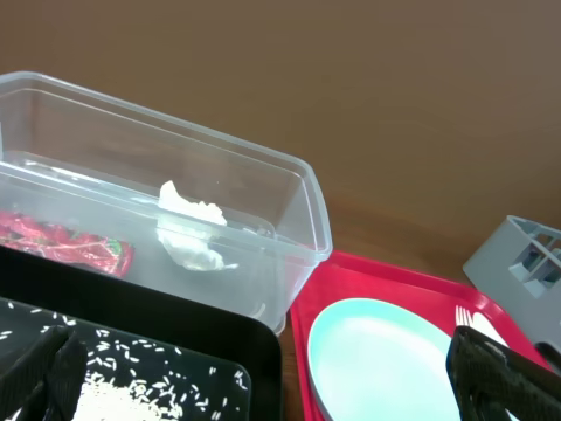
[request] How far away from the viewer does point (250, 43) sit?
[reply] About 53.1 centimetres.
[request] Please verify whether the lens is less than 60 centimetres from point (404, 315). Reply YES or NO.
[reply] YES.
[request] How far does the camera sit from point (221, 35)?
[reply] About 52.4 centimetres.
